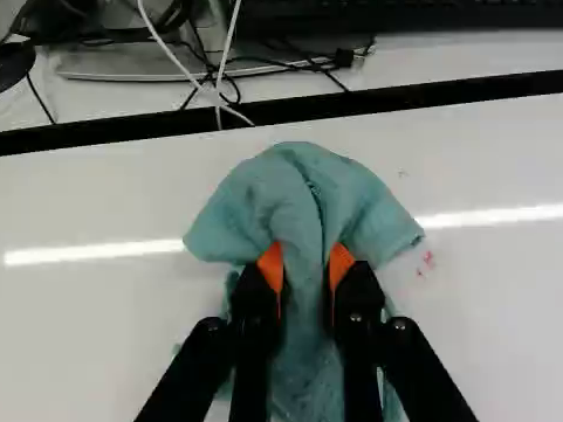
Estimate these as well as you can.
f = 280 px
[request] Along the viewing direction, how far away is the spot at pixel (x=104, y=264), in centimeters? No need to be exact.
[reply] 23 centimeters
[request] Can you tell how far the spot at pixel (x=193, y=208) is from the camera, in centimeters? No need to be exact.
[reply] 24 centimeters
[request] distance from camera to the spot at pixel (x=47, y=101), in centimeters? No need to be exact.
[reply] 30 centimeters
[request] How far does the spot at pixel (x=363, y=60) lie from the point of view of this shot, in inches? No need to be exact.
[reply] 11 inches
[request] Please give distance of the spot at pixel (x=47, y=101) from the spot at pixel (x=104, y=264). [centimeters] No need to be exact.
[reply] 20 centimeters
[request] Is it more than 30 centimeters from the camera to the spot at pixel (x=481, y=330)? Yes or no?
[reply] No
